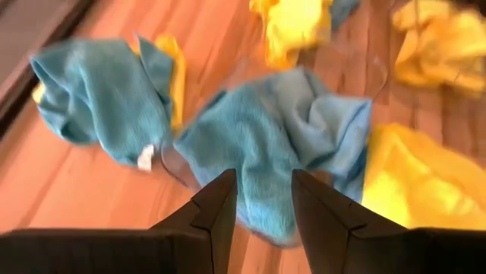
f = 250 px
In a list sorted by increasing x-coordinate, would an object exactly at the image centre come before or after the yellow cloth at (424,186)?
Before.
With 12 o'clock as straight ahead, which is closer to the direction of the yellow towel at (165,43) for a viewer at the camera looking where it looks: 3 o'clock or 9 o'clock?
9 o'clock.
